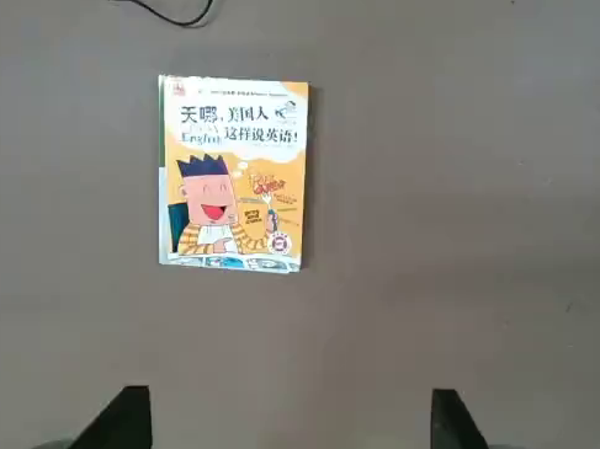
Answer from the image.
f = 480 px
range to the orange book at [233, 174] (cm) = 60.3
distance camera to the spot at [38, 3] (cm) = 60.9
line length the spot at [122, 317] to the orange book at [233, 174] (cm) = 26.8
viewer distance to the spot at [567, 381] (cm) = 65.1
measured depth of the spot at [20, 266] (cm) = 67.5
camera range gap the spot at [122, 317] over the spot at [206, 95] (cm) = 8.9
the spot at [494, 370] distance from viewpoint (cm) = 65.5
depth at the spot at [4, 314] (cm) = 69.1
